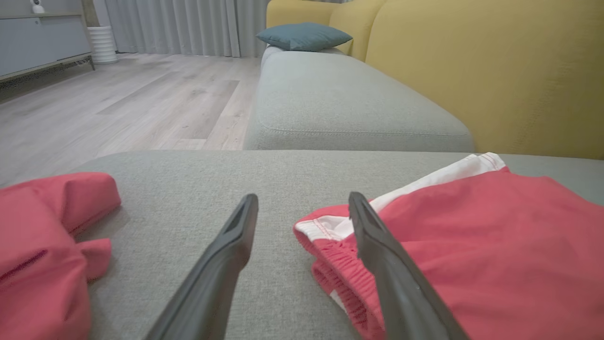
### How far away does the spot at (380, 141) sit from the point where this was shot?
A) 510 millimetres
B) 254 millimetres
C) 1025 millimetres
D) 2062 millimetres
A

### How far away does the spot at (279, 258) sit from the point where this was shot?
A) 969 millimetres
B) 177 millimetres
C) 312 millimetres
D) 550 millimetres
B

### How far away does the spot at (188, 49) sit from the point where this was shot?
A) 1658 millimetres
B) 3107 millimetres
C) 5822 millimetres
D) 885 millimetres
B

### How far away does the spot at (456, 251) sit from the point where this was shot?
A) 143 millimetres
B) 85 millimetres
A

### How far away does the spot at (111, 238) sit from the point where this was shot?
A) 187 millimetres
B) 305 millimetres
A

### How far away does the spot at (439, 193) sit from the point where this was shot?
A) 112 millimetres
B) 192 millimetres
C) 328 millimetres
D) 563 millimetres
B

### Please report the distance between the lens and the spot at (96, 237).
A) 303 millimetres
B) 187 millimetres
B

